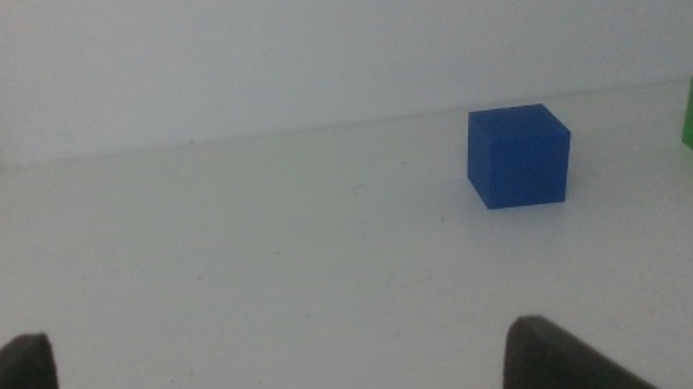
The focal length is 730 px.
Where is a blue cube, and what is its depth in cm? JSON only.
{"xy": [517, 135], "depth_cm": 47.4}
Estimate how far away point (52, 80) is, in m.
0.631
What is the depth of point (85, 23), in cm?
60.9
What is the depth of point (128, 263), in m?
0.499
